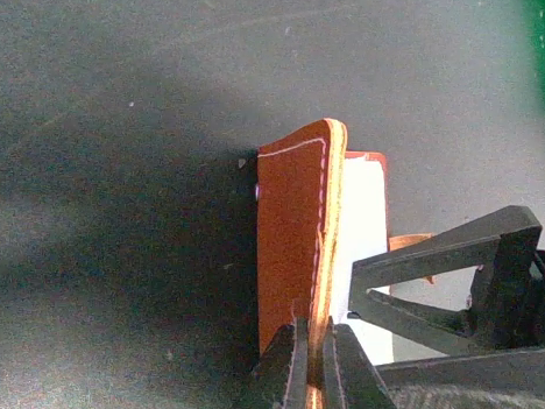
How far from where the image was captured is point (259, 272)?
0.497 ft

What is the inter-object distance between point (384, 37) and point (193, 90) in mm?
112

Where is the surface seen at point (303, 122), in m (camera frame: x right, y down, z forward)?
(0.012, -0.032, 0.179)

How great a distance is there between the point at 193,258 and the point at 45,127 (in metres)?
0.057

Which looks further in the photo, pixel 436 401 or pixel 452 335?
pixel 452 335

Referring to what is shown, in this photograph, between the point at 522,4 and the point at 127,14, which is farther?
the point at 522,4

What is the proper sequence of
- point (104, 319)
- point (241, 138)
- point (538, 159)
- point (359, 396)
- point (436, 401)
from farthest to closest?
point (538, 159) > point (241, 138) > point (104, 319) > point (436, 401) > point (359, 396)

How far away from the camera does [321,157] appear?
0.102 m

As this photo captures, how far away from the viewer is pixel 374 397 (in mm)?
62

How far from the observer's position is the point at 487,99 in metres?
0.289

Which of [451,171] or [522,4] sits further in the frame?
[522,4]

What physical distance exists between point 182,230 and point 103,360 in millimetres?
42

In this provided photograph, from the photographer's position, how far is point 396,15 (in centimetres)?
21.9

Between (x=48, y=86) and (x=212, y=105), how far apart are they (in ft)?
0.161

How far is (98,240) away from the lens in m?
0.129

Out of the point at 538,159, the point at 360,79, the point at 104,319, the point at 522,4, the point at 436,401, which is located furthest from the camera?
the point at 538,159

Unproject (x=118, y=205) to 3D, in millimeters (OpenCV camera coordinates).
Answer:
(-43, 0, 133)

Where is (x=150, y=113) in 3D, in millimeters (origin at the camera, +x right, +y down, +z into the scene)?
(-36, -27, 138)

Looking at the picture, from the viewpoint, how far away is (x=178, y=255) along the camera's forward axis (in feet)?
0.476

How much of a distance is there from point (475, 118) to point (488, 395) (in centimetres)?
21.6

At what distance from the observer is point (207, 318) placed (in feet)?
0.499

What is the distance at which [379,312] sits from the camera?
0.175 m
